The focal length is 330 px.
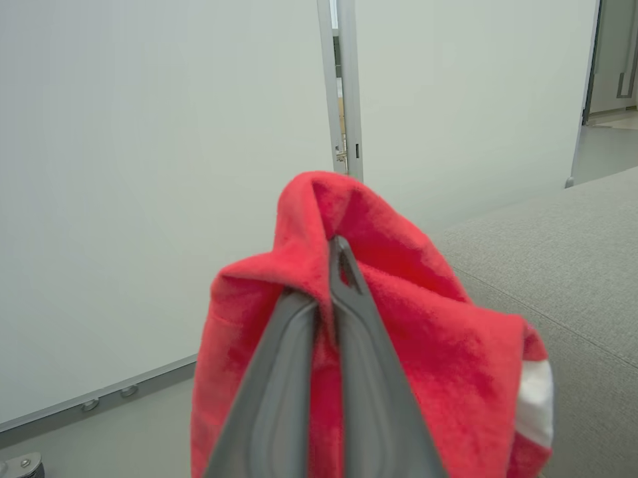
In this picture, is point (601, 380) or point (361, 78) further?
point (361, 78)

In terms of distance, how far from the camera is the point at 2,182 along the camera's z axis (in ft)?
1.692

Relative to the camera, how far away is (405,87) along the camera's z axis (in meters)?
0.794

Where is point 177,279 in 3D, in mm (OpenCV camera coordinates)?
(-305, 89, 702)

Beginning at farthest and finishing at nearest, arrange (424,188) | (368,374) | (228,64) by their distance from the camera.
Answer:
(424,188) → (228,64) → (368,374)

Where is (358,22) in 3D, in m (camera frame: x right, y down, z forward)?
(0.088, -0.477, 0.693)

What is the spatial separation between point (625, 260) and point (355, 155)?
54.3 cm

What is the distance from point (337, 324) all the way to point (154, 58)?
662 mm

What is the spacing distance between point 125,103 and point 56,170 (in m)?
0.167

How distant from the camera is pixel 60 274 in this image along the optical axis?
599 millimetres

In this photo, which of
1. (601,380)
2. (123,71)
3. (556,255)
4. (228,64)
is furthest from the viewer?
(228,64)

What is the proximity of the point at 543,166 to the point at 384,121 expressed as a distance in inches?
27.81

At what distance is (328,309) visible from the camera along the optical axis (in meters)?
0.076

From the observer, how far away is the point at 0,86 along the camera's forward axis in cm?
47.4

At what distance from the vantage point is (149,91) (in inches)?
22.48

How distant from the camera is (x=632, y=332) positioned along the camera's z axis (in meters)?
0.350

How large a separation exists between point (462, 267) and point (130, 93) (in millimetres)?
648

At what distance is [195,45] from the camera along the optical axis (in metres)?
0.580

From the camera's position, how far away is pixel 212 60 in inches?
23.62

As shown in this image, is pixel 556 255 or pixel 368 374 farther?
pixel 556 255

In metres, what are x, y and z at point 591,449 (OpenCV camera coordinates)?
(0.305, 0.236, 0.355)

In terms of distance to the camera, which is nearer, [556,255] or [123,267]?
[556,255]

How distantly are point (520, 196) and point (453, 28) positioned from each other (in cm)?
61.8
